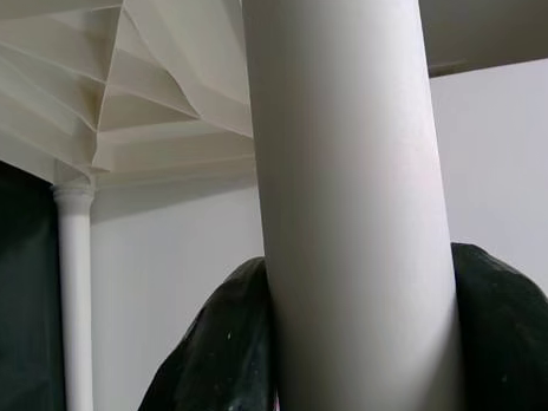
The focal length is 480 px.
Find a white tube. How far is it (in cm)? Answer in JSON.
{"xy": [358, 255], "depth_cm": 7.1}
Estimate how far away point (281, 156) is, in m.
0.076
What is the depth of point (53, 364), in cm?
55.1
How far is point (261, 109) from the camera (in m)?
0.080
